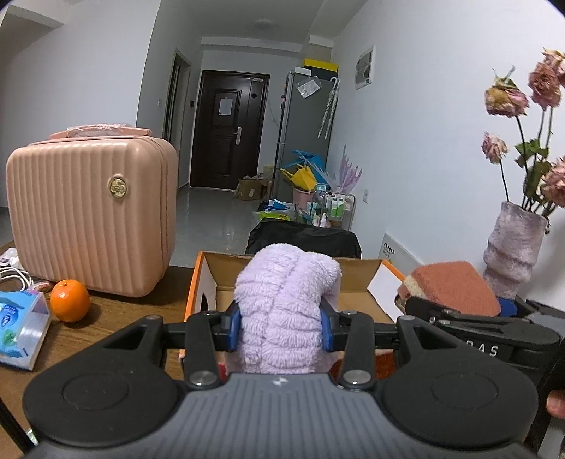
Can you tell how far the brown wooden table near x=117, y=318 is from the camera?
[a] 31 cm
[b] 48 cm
a
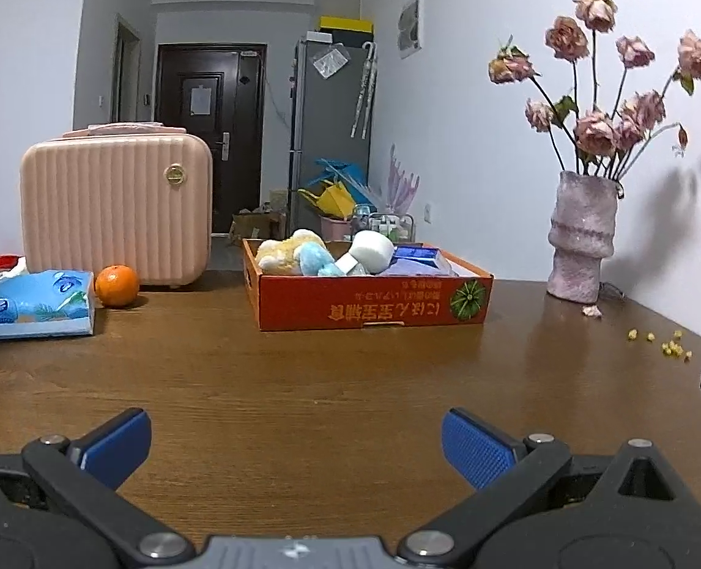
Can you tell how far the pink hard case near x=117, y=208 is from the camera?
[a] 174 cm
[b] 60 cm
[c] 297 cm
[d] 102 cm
b
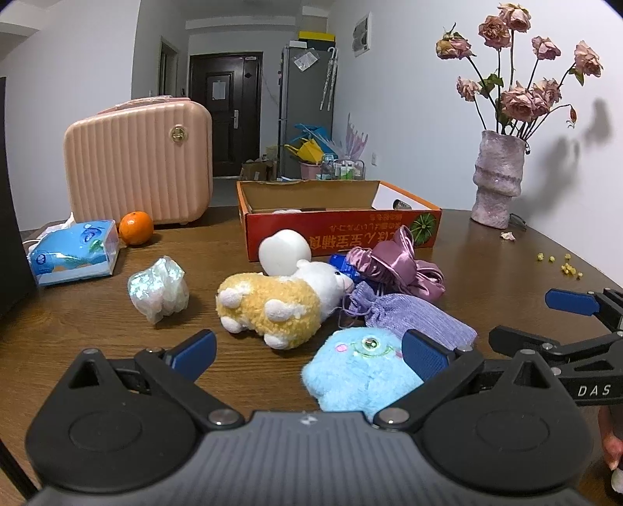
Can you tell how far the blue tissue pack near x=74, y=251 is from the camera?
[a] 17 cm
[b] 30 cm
b
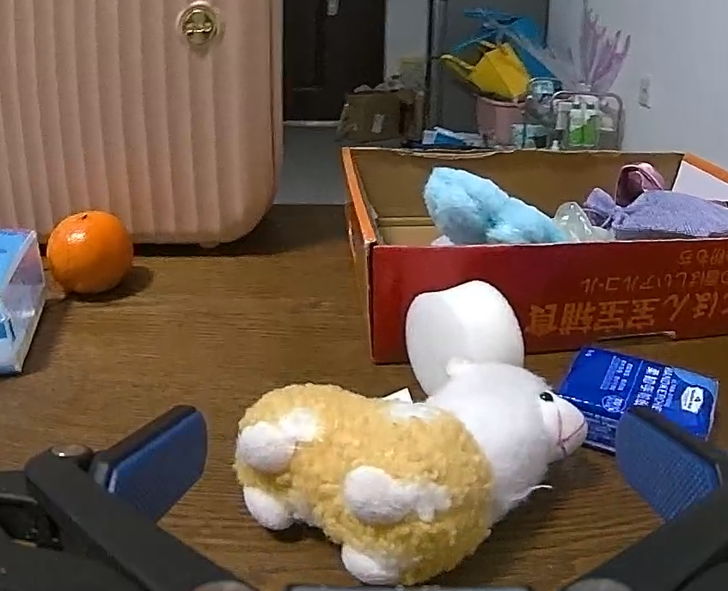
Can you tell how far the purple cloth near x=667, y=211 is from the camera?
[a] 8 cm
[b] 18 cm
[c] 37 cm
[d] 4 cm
c
